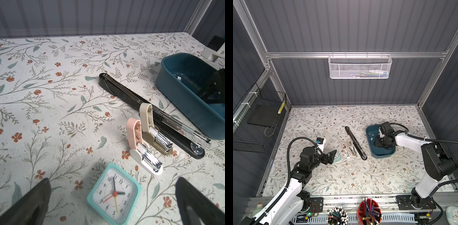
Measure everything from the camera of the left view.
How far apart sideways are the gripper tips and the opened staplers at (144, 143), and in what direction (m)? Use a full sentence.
Seen from the wrist camera, the opened staplers at (144, 143) is offset from the fingertips by 0.064 m to the right.
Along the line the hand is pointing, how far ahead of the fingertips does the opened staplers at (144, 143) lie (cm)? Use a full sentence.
The fingertips would come level with the opened staplers at (144, 143) after a forward move of 13.1 cm.
